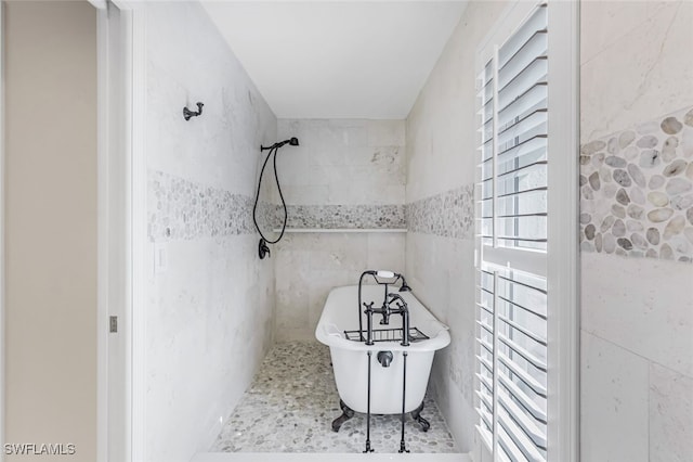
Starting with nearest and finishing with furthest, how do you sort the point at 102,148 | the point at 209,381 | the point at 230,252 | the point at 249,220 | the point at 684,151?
the point at 684,151, the point at 102,148, the point at 209,381, the point at 230,252, the point at 249,220

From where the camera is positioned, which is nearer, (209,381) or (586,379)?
(586,379)

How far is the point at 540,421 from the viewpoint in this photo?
40.7 inches

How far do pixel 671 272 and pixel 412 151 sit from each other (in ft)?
9.40

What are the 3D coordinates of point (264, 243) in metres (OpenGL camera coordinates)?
(-0.73, -0.11, -3.16)

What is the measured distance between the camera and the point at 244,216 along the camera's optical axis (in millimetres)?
2631

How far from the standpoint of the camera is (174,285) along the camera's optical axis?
1555 millimetres

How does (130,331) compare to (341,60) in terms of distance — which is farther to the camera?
(341,60)

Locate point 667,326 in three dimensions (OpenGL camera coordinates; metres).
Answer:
(0.59, -0.18, -0.65)

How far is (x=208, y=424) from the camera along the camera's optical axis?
6.31ft

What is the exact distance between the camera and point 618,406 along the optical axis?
764 millimetres

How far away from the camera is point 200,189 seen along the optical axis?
72.0 inches

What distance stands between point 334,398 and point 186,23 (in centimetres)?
234

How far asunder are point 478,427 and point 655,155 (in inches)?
52.4

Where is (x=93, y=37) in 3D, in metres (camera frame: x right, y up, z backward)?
(-1.03, 0.79, -1.43)

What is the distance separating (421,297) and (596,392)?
210cm

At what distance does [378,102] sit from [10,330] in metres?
2.93

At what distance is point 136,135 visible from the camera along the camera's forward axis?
4.14 ft

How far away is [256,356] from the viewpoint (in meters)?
2.89

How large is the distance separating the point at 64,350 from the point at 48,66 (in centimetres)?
114

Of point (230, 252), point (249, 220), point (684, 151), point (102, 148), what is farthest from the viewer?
point (249, 220)

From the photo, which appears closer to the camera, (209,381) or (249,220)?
(209,381)

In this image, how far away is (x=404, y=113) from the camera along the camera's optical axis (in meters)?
3.55
